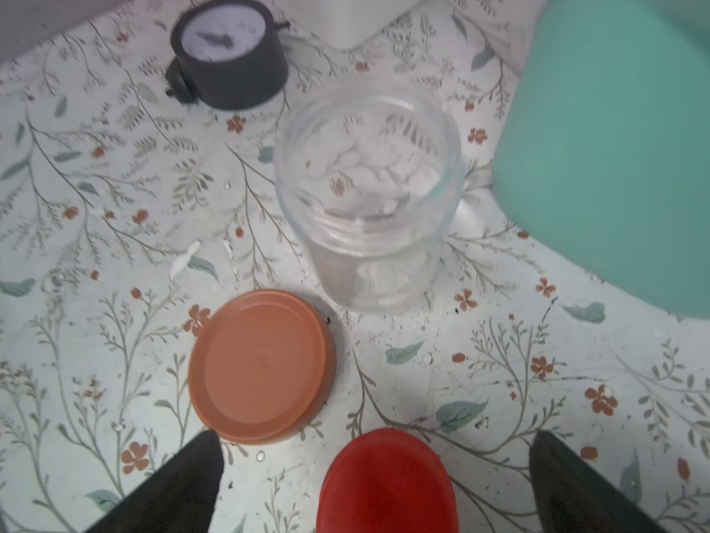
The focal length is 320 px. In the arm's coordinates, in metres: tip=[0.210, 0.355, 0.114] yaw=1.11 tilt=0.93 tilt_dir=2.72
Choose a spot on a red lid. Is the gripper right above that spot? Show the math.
Red lid: pixel (388, 504)
Where the gripper would land: (385, 448)
Offset right in the image ≈ 0.001 m
Offset up in the image ≈ -0.021 m
Image right, in the arm's axes = (cos(yaw), sin(yaw)) = (cos(1.11), sin(1.11)) = (0.445, 0.896)
Image up, in the arm's axes = (-sin(yaw), cos(yaw)) = (-0.896, 0.445)
Move = offset right × image right + offset up × image up = 0.001 × (0.445, 0.896) + (-0.021) × (-0.896, 0.445) = (0.019, -0.008) m
Target = tip + move = (0.210, 0.355) + (0.019, -0.008) = (0.229, 0.347) m
Distance to move = √(0.019² + (-0.008)²) = 0.021 m
Lined up (within 0.02 m)? 0.021 ≥ 0.02, so no
